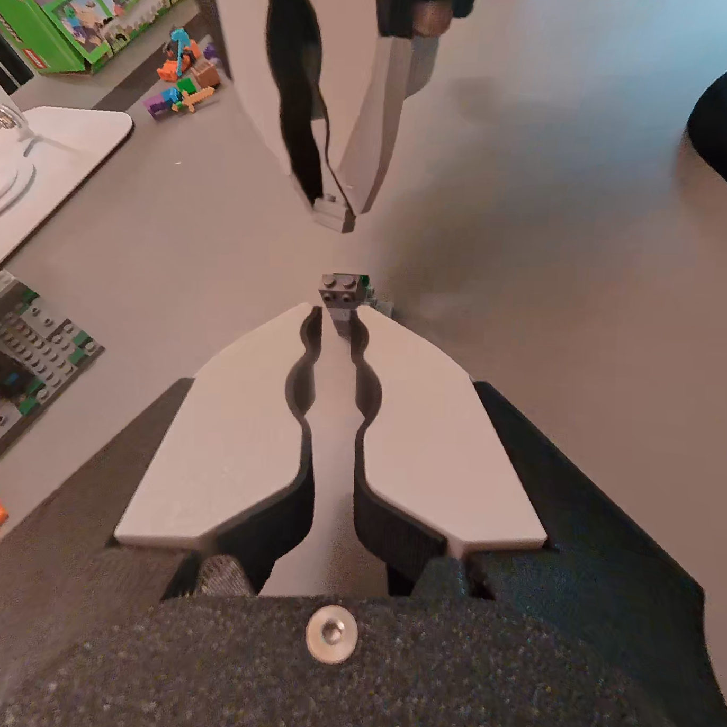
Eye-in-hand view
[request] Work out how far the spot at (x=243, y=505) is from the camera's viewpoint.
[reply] About 68 mm.
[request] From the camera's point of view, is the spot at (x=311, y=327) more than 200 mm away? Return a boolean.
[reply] False
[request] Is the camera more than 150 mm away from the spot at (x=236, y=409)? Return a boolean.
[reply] False
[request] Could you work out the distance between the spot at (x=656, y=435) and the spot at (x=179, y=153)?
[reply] About 332 mm.
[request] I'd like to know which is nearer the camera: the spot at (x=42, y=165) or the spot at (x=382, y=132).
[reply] The spot at (x=382, y=132).
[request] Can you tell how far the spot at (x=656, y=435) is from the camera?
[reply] About 157 mm.
